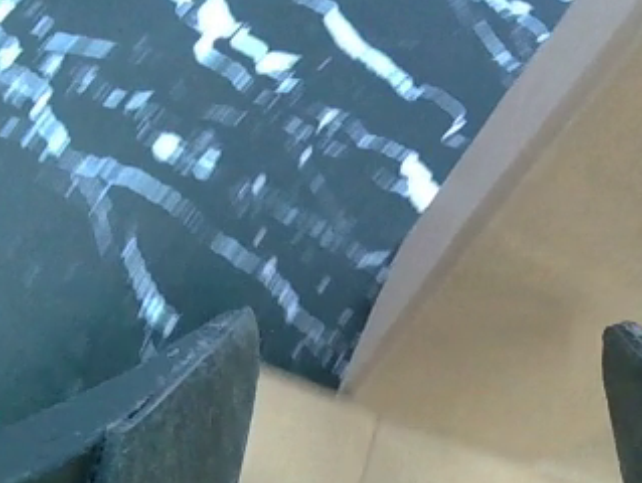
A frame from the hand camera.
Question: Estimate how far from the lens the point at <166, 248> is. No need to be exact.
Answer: Estimated at 221 mm.

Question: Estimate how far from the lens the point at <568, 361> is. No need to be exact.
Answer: Estimated at 167 mm.

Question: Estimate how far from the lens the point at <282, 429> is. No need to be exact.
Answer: Estimated at 190 mm.

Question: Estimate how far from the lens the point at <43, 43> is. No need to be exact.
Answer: Estimated at 250 mm.

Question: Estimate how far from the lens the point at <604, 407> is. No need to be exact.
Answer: Estimated at 183 mm.

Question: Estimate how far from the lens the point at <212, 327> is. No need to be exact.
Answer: Estimated at 142 mm.

